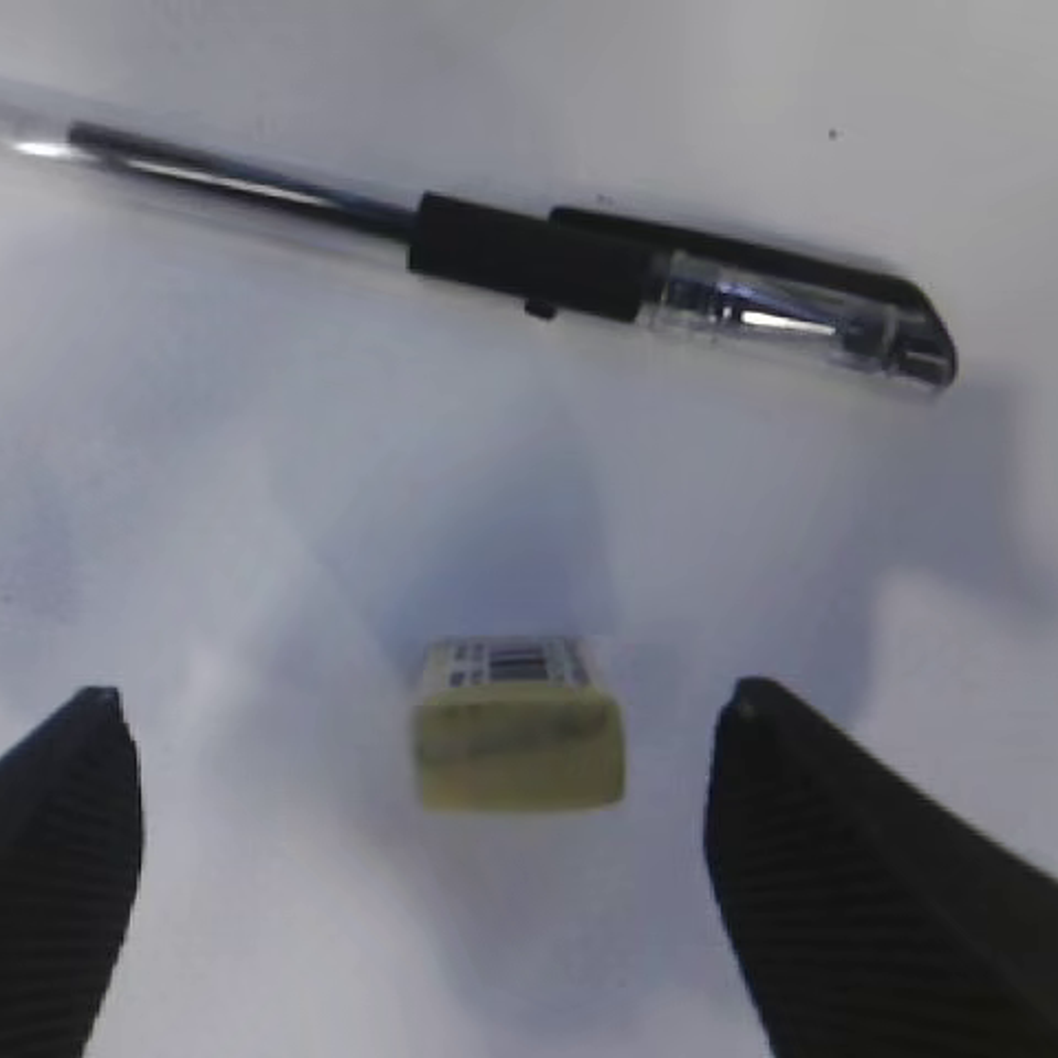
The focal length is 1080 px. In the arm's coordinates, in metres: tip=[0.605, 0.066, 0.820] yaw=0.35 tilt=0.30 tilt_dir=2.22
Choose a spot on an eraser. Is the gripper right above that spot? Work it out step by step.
Eraser: at (523, 724)
Going straight down, the gripper lands at: (417, 715)
Error right in the picture ≈ 0.011 m
Error up in the picture ≈ 0.002 m
Picture right, in the arm's axes = (cos(yaw), sin(yaw)) = (cos(0.35), sin(0.35)) = (0.939, 0.343)
Picture up, in the arm's axes = (-sin(yaw), cos(yaw)) = (-0.343, 0.939)
Move = error right * picture right + error up * picture up = 0.011 * (0.939, 0.343) + 0.002 * (-0.343, 0.939) = (0.010, 0.006) m
Goal = tip + move = (0.605, 0.066) + (0.010, 0.006) = (0.615, 0.072) m
Distance to move = sqrt(0.010^2 + 0.006^2) = 0.012 m
Lined up (within 0.02 m)? 0.012 < 0.02, so yes
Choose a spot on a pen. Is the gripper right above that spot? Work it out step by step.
Pen: at (382, 214)
Going straight down, the gripper lands at: (417, 715)
Error right in the picture ≈ -0.006 m
Error up in the picture ≈ 0.059 m
Picture right, in the arm's axes = (cos(yaw), sin(yaw)) = (cos(0.35), sin(0.35)) = (0.939, 0.343)
Picture up, in the arm's axes = (-sin(yaw), cos(yaw)) = (-0.343, 0.939)
Move = error right * picture right + error up * picture up = -0.006 * (0.939, 0.343) + 0.059 * (-0.343, 0.939) = (-0.026, 0.053) m
Goal = tip + move = (0.605, 0.066) + (-0.026, 0.053) = (0.579, 0.119) m
Distance to move = sqrt((-0.026)^2 + 0.053^2) = 0.059 m
Lined up (within 0.02 m)? 0.059 >= 0.02, so no
